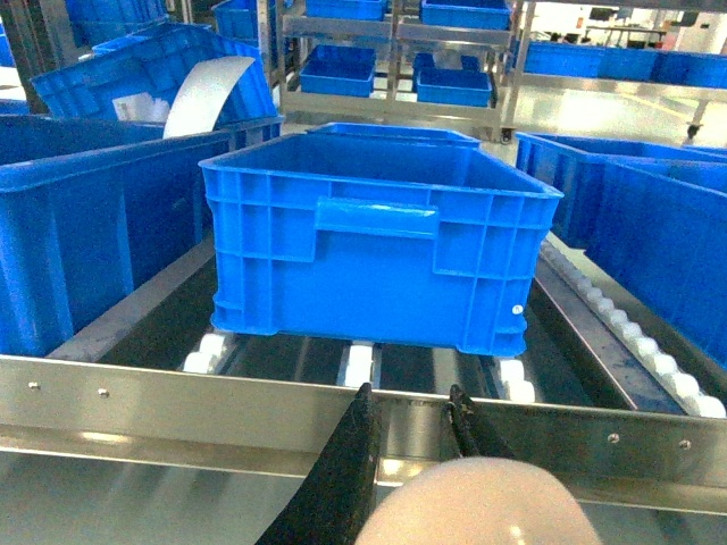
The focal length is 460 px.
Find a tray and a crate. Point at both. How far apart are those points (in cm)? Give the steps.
Tray: pixel (373, 282), depth ≈ 41.1 cm
Crate: pixel (375, 250), depth ≈ 39.8 cm
Offset in the image plane ≈ 2.8 cm
Depth offset = 41.1 − 39.8 = 1.3 cm
Distance = √(offset in the image plane² + depth offset²) = √(2.8² + 1.3²) = 3.1 cm
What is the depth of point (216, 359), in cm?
42.1
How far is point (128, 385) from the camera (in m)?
0.35
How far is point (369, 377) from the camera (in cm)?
41.1
